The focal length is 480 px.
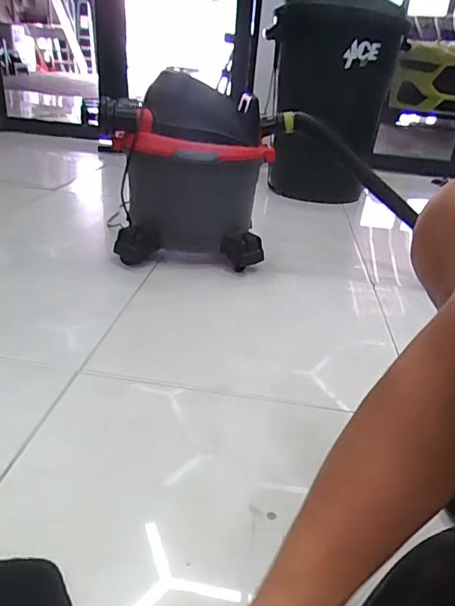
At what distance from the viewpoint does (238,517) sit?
59.4 cm

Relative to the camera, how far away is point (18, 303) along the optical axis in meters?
1.074

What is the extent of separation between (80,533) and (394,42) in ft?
6.901

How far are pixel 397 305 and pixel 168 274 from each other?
0.644 meters

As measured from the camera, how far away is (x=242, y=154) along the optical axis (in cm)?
121.5

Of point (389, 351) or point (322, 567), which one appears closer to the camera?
point (322, 567)

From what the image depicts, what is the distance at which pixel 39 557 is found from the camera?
20.14 inches

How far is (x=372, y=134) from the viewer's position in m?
2.437

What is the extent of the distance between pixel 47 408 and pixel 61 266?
0.579 metres

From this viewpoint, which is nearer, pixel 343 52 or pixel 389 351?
pixel 389 351

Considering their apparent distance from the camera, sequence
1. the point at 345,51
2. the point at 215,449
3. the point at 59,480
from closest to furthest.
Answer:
1. the point at 59,480
2. the point at 215,449
3. the point at 345,51

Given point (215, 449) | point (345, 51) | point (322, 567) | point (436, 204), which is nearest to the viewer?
point (322, 567)

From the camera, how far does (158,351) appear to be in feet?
3.096

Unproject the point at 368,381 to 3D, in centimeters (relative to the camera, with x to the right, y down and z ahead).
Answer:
(27.1, 15.2, 91.2)

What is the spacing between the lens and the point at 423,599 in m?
0.371

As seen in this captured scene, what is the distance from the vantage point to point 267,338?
3.477 feet

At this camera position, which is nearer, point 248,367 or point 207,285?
point 248,367

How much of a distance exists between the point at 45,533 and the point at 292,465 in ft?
1.115

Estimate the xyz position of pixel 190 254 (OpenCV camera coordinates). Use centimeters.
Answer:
(-10.3, -13.5, 133.6)

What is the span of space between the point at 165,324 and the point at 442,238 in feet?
2.196

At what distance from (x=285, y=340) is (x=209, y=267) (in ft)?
1.289

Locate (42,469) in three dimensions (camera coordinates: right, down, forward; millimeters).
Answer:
(-249, 225, 630)

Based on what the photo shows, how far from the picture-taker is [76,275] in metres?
1.195
